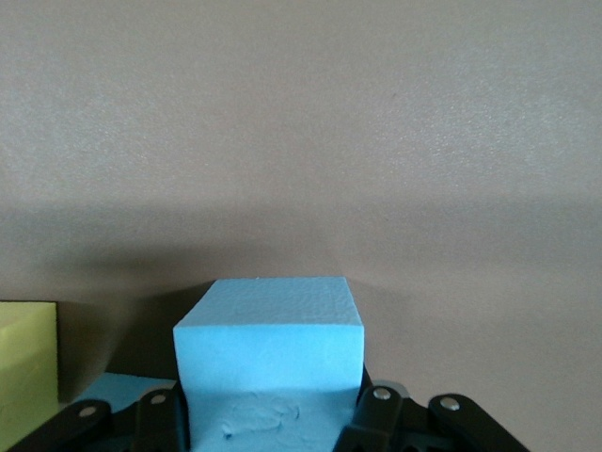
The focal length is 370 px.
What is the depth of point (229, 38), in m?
0.15
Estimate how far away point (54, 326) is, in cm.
16.9
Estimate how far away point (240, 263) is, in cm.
16.6
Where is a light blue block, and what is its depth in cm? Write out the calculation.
Location: (270, 347)
Edge pixels: (178, 364), (362, 364)
Apparent span = 362 - 178 = 184 px
Real span ~ 5.5 cm
Distance = focal length * real span / apparent span = 370 * 5.5 / 184 = 11.1 cm
